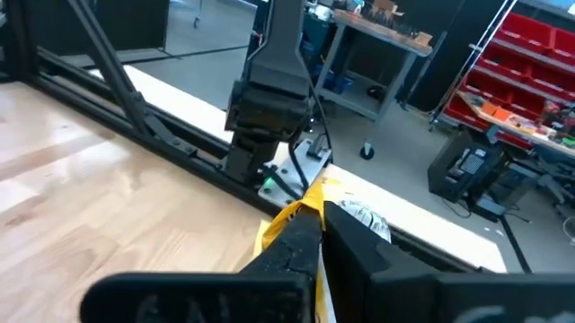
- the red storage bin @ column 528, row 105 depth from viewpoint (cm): 337.6
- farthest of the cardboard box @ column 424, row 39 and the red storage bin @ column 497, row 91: red storage bin
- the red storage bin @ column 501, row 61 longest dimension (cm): 51.7
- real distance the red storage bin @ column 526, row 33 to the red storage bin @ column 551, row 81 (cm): 60.4
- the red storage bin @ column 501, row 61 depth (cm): 333.3
